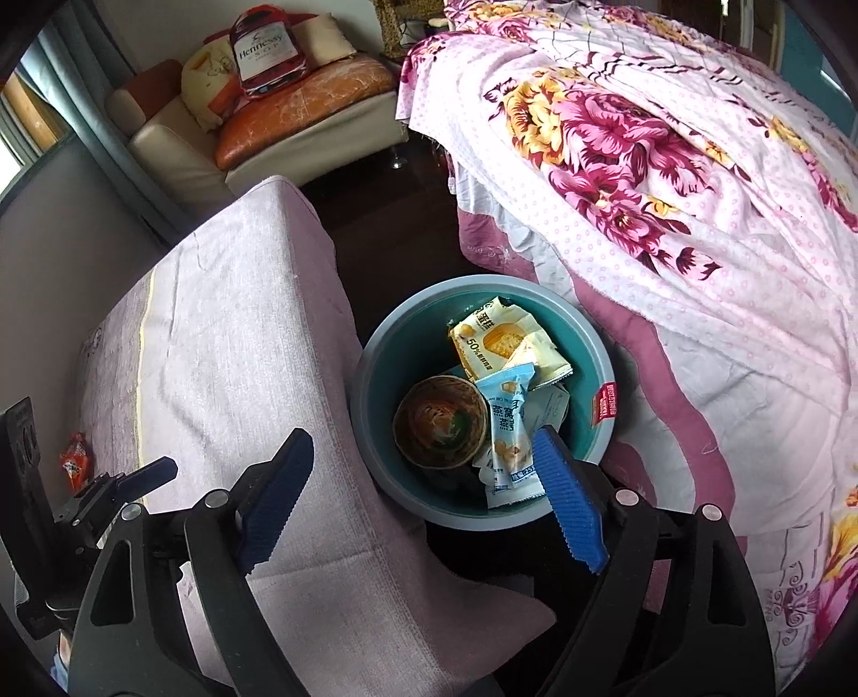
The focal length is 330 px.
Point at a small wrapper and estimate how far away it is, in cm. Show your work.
Position in the image: (498, 335)
Opposite edges: (471, 379), (542, 328)
Size in the image = √((542 - 471)² + (379 - 328)²) = 87 px
Actual size ≈ 8.9 cm
Distance = focal length · actual size / size in the image = 330 · 8.9 / 87 = 33.8 cm
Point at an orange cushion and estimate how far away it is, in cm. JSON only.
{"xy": [338, 86], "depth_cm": 79.2}
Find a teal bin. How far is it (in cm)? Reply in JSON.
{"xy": [409, 349], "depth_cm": 35.6}
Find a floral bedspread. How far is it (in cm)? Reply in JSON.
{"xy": [674, 172], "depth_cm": 18.1}
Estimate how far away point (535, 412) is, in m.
0.33
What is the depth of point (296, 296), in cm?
29.2
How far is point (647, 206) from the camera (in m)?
0.18
